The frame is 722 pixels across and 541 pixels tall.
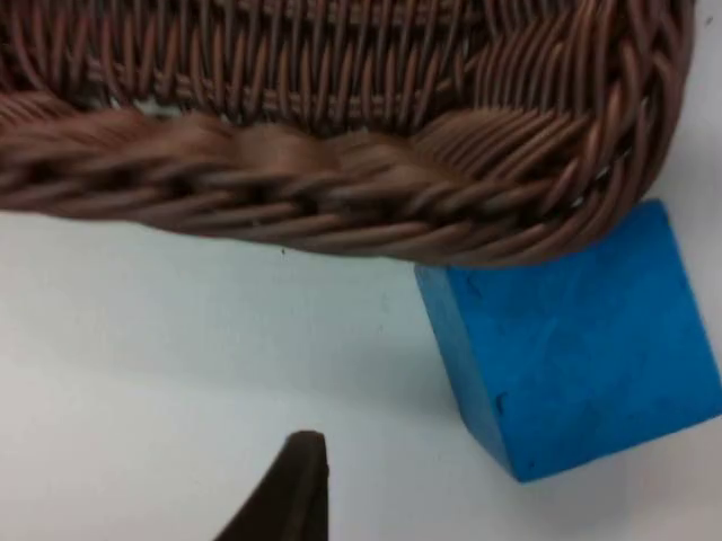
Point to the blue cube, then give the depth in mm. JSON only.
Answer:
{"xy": [575, 338], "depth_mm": 147}

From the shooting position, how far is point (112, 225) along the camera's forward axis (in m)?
0.186

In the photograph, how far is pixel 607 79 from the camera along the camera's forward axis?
0.136 metres

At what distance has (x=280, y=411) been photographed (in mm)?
190

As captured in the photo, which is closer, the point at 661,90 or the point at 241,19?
the point at 661,90

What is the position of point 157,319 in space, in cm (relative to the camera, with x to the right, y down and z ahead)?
(-5.5, 0.8, 18.7)

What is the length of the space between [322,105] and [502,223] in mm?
69

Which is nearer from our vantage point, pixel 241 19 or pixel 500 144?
pixel 500 144

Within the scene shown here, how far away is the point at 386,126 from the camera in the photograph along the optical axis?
0.178 metres

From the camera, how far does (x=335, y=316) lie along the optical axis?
0.629 feet

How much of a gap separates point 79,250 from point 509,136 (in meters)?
0.115

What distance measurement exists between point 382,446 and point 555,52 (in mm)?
111

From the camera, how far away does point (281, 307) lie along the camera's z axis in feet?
0.624

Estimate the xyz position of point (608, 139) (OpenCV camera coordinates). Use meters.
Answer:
(0.046, -0.028, 0.128)

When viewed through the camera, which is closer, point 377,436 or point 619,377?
point 619,377

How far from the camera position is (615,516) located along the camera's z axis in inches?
7.87

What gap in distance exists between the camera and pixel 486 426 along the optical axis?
16.0cm

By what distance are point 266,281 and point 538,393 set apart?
0.265 ft
